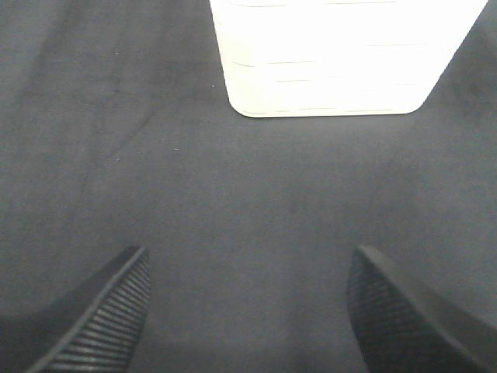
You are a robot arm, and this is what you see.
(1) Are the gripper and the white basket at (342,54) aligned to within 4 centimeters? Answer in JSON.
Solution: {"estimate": false}
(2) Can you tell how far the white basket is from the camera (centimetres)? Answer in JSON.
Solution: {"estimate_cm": 34.4}
